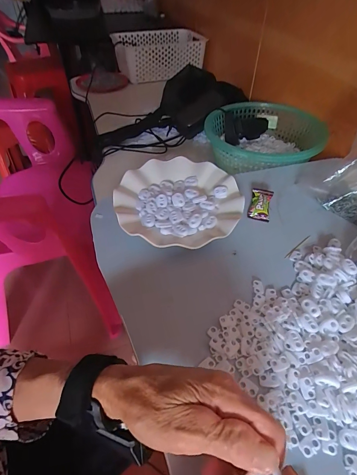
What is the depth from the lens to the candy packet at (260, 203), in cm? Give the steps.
Edge pixels: (262, 189), (257, 220)
True size across the line of sight ~ 4.7 cm
Apparent size = sqrt((262 - 257)**2 + (220 - 189)**2) = 31 px
Focal length ~ 290 px
Depth = focal length * true size / apparent size = 290 * 4.7 / 31 = 44.0 cm
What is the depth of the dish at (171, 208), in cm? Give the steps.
Edge pixels: (112, 202), (245, 202)
True size across the line of sight ~ 19.3 cm
Apparent size = 245 - 112 = 133 px
Depth = focal length * true size / apparent size = 290 * 19.3 / 133 = 42.1 cm
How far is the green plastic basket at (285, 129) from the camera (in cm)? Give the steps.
Edge pixels: (209, 143), (325, 124)
True size across the line of sight ~ 24.7 cm
Apparent size = sqrt((325 - 209)**2 + (143 - 124)**2) = 118 px
Depth = focal length * true size / apparent size = 290 * 24.7 / 118 = 60.7 cm
